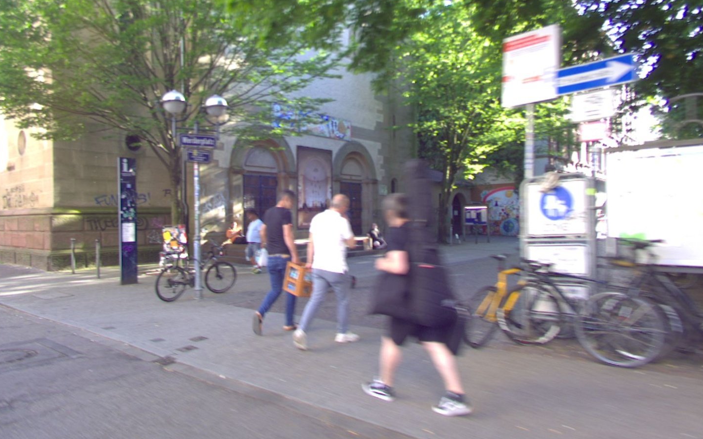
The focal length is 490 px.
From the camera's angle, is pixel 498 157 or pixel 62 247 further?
pixel 498 157

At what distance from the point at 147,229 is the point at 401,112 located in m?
16.7

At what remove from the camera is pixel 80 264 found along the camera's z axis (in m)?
13.5

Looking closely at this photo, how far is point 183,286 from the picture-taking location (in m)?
8.78

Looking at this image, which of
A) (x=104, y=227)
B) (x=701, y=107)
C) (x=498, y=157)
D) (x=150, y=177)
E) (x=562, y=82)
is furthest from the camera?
(x=498, y=157)

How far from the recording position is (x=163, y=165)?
1584cm

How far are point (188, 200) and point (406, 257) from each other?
1416 cm

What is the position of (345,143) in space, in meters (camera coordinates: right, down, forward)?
(-0.30, -3.34, 22.05)

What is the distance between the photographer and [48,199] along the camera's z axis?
1327 centimetres

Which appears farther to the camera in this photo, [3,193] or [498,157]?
[498,157]

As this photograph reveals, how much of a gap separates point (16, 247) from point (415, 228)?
15374mm

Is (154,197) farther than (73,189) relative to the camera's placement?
Yes

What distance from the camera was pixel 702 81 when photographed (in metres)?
4.73

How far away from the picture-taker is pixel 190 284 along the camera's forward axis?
8981 millimetres

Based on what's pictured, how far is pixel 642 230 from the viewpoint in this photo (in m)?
4.94

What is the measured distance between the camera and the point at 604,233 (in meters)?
5.35

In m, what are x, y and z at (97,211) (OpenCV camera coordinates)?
(-7.58, -0.23, 14.01)

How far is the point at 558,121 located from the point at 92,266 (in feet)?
76.5

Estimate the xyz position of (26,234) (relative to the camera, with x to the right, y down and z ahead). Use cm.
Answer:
(-980, 46, 1401)

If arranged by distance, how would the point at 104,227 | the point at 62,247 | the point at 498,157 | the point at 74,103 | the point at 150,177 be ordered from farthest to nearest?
the point at 498,157, the point at 150,177, the point at 104,227, the point at 62,247, the point at 74,103

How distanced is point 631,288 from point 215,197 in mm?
13909

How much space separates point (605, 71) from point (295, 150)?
15.1m

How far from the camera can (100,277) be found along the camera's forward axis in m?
11.2
